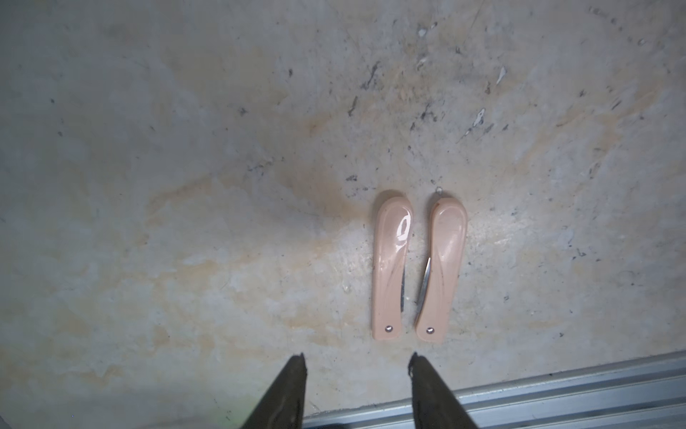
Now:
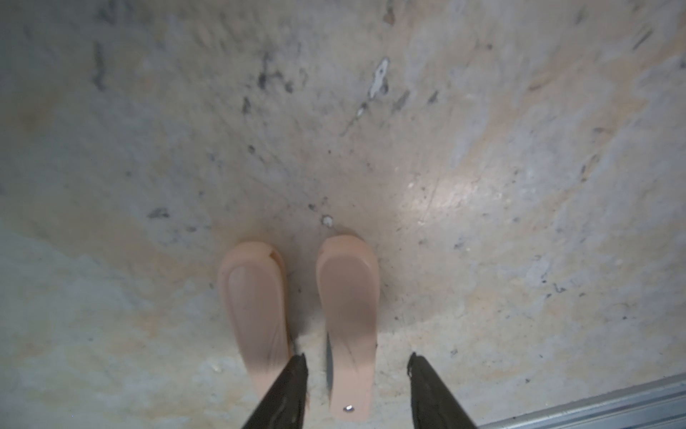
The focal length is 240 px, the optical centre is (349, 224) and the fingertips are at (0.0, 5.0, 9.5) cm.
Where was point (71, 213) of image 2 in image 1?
[309, 174]
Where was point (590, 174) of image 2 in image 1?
[595, 174]
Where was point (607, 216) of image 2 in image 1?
[609, 202]
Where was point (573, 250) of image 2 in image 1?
[589, 224]
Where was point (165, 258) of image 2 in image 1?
[345, 205]
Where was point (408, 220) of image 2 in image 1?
[485, 193]
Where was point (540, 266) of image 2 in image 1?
[567, 234]
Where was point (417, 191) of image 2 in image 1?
[492, 176]
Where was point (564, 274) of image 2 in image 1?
[584, 242]
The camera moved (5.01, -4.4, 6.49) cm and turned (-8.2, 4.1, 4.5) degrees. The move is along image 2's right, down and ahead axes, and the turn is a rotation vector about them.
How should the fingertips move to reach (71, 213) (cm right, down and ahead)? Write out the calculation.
In image 1: (309, 174)
Lens distortion: small
Without the rotation = (309, 174) rotated by (8.2, -4.1, -4.5) degrees = (284, 140)
Shift in x = 284 - 71 = 213 px
Pixels from centre = 284 - 349 = -65 px
Depth = (focal length * move right - pixels from centre * move ahead) / shift = (240 * 5.01 - (-65) * 6.49) / 213 = (1202.4 - (-421.85)) / 213 = 1624.25 / 213 = 7.6 cm
Right of the camera = (x - centre x) * depth / focal length = (71 - 349) * 7.6 / 240 = -8.8 cm
Down from the camera = (y - centre y) * depth / focal length = (213 - 224) * 7.6 / 240 = -0.3 cm
From the fingertips = (right, down, depth) - fingertips = (-8.8, -0.3, 7.6) - (0.0, 5.0, 9.5) = (-8.8, -5.3, -1.9) cm
Is that point where the fingertips would close? no
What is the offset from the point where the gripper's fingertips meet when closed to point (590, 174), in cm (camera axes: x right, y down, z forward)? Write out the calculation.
In image 1: (595, 174)
Lens distortion: small
Without the rotation = (595, 174) rotated by (8.2, -4.1, -4.5) degrees = (566, 123)
Shift in y = 123 - 174 = -51 px
Pixels from centre = 123 - 224 = -101 px
Depth = (focal length * move down - pixels from centre * move ahead) / shift = (240 * (-4.4) - (-101) * 6.49) / (-51) = (-1056 - (-655.49)) / (-51) = -400.51 / (-51) = 7.9 cm
Right of the camera = (x - centre x) * depth / focal length = (590 - 349) * 7.9 / 240 = 7.9 cm
Down from the camera = (y - centre y) * depth / focal length = (174 - 224) * 7.9 / 240 = -1.6 cm
From the fingertips = (right, down, depth) - fingertips = (7.9, -1.6, 7.9) - (0.0, 5.0, 9.5) = (7.9, -6.6, -1.6) cm
Is that point where the fingertips would close? no
